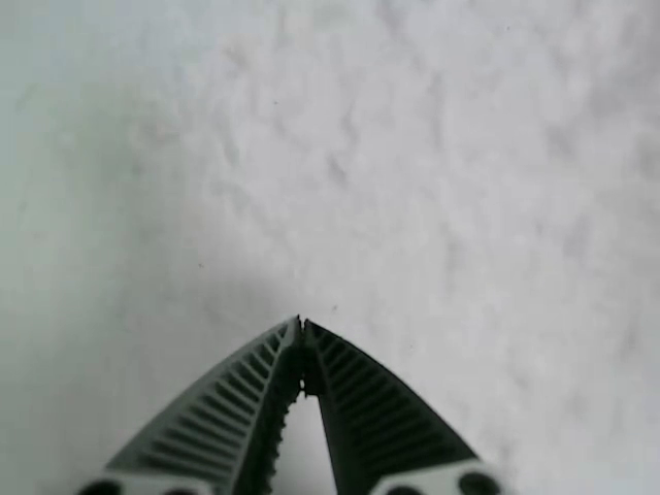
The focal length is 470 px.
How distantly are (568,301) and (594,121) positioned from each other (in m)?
0.05

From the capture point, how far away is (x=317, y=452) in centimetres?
14.0

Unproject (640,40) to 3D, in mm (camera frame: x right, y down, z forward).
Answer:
(87, -55, 126)

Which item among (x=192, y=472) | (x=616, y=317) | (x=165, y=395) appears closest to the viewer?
(x=192, y=472)

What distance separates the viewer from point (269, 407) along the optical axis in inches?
3.78

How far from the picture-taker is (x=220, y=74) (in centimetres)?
14.8

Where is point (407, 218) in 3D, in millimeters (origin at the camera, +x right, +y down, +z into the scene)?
(25, -7, 138)

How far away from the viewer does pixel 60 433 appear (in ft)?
0.52

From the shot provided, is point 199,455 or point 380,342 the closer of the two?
point 199,455

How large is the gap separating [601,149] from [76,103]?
0.16 m

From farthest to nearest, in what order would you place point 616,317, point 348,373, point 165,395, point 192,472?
1. point 165,395
2. point 616,317
3. point 348,373
4. point 192,472

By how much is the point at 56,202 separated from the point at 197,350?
0.07m

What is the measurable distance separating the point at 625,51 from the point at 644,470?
11.5 centimetres

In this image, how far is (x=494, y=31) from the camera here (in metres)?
0.13

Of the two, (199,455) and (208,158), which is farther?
(208,158)

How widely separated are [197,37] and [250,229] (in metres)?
0.06

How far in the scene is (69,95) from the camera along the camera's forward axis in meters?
0.16

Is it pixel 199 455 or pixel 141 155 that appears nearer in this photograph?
pixel 199 455

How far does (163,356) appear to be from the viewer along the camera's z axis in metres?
0.15

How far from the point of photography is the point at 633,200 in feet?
0.42

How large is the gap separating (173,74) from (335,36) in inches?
2.09

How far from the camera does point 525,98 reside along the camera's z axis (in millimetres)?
132

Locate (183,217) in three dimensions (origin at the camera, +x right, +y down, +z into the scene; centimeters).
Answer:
(-4.4, -0.8, 15.0)
